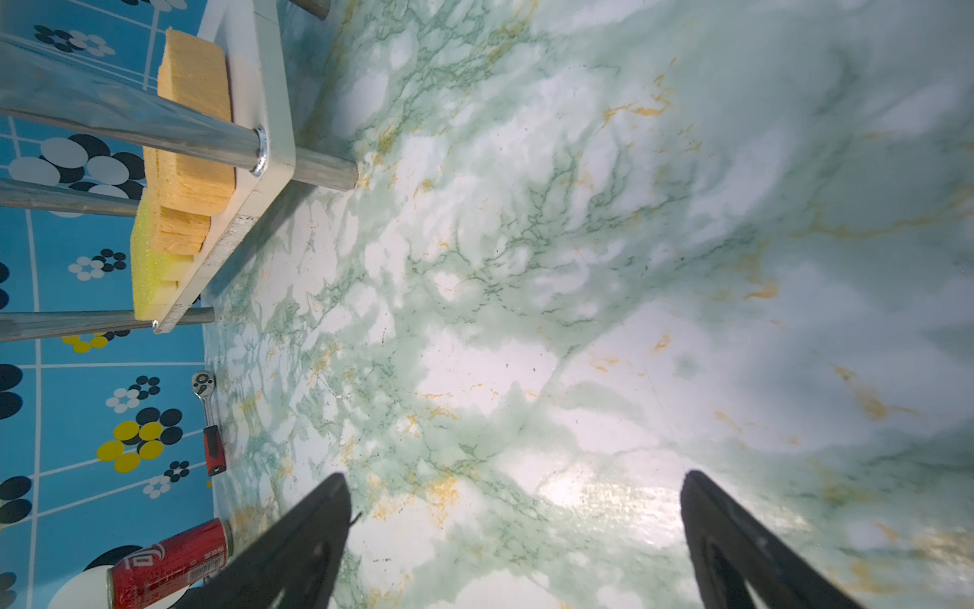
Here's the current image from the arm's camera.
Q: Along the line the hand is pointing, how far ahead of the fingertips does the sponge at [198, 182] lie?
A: Still 19.3 cm.
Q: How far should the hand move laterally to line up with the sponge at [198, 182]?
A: That's 22.5 cm to the left.
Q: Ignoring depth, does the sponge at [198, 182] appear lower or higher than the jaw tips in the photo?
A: The sponge at [198, 182] is higher in the photo.
